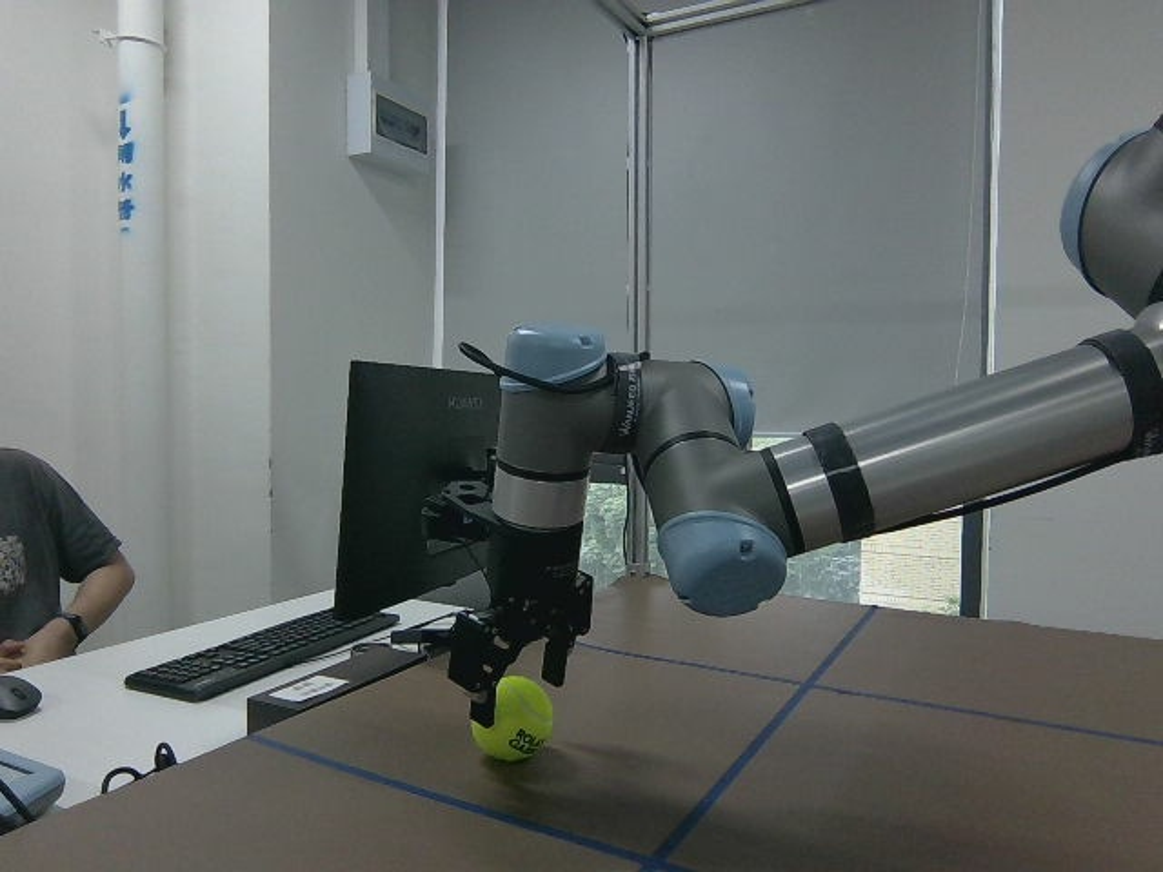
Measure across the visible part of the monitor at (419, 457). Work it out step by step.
Real span ≈ 31.9 cm
Endpoints: (410, 599), (426, 367)
Span in pixels = √((426 − 410)² + (599 − 367)²) = 233 px
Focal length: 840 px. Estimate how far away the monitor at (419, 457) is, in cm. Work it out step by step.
Distance from the camera = focal length × real span ÷ span in pixels = 840 × 31.9 ÷ 233 = 115.0 cm
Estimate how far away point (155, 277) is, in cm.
242.2
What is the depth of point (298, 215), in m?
2.426
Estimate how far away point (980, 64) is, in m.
2.251
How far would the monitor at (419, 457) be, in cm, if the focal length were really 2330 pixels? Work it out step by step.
Distance from the camera = focal length × real span ÷ span in pixels = 2330 × 31.9 ÷ 233 = 319.0 cm
